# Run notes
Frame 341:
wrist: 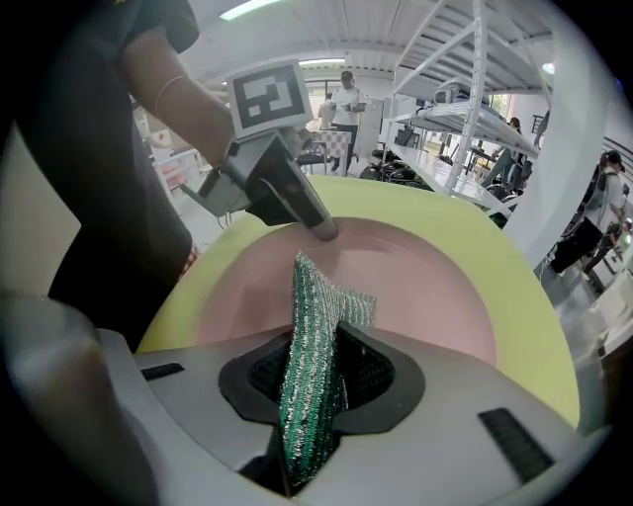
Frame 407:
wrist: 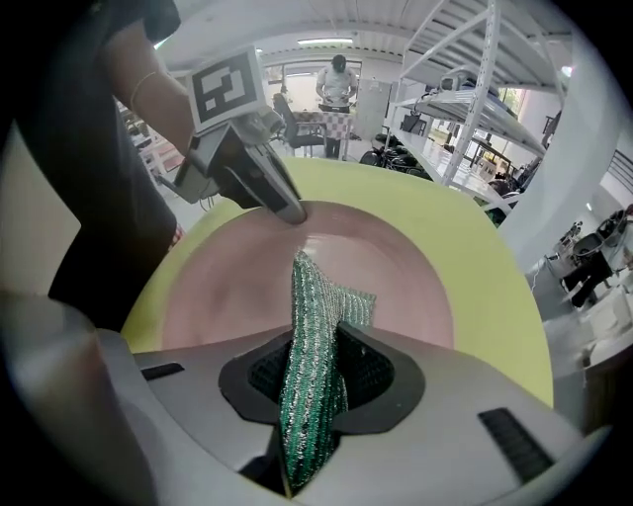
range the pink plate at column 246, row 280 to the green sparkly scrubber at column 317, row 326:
0.105 m
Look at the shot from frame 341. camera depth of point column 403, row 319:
0.128 m
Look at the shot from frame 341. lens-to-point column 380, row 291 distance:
0.150 m
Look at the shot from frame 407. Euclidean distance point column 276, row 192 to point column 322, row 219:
0.072 m
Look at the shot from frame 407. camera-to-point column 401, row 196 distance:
0.288 m
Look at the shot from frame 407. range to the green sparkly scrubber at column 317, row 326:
0.084 m
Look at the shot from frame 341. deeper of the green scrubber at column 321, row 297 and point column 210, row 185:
point column 210, row 185
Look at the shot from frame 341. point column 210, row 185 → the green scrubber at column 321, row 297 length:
0.147 m
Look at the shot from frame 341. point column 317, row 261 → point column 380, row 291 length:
0.080 m
